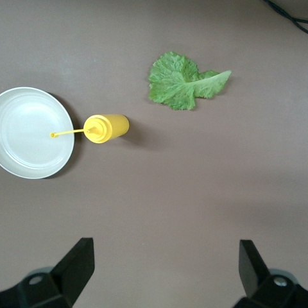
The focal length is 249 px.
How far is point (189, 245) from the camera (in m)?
0.596
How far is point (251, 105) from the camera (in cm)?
54.0
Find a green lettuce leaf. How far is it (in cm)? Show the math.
Location: (183, 82)
Opposite edges: (149, 72), (215, 94)
Apparent size = √((215 - 149)² + (94 - 72)²) = 70 px
Physical size ≈ 14.6 cm
Depth = focal length · physical size / apparent size = 249 · 14.6 / 70 = 51.9 cm
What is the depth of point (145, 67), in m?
0.532
